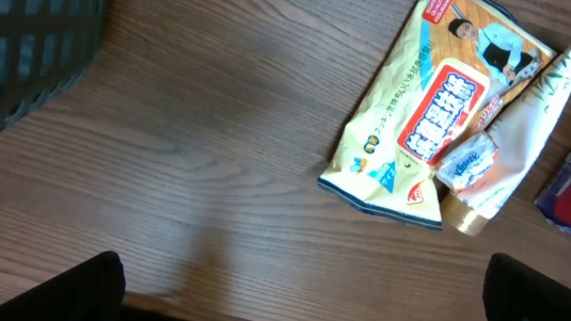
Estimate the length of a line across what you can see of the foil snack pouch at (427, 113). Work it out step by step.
True size: about 23.4 cm
Edge pixels: (364, 211), (498, 6)
Apparent size = sqrt((498 - 364)^2 + (211 - 6)^2) = 245 px
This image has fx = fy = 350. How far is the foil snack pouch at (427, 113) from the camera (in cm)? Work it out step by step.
Distance = focal length * true size / apparent size = 350 * 23.4 / 245 = 33.4 cm
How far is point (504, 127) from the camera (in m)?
0.338
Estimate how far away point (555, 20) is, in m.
0.336
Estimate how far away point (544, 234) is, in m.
0.421
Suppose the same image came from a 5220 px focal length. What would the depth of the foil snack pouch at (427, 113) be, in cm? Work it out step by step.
Distance = focal length * true size / apparent size = 5220 * 23.4 / 245 = 498.6 cm
